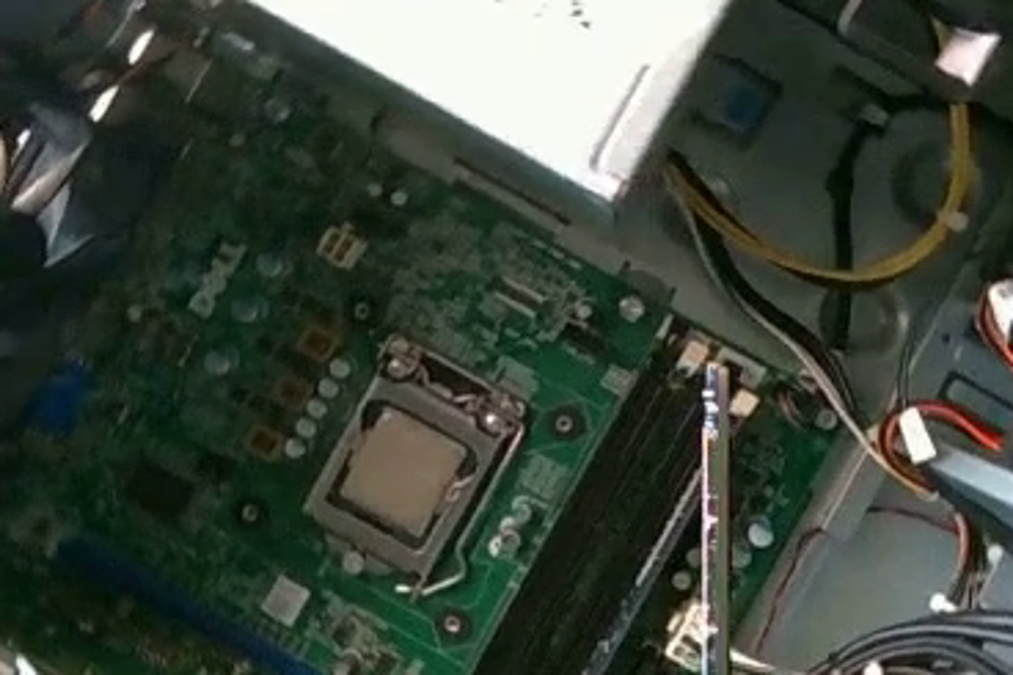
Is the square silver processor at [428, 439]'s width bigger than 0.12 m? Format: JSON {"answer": false}
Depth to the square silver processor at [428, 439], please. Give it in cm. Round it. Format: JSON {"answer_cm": 35}
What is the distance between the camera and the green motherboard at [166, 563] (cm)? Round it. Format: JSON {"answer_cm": 35}
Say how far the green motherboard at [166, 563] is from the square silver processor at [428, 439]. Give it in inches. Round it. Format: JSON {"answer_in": 4}
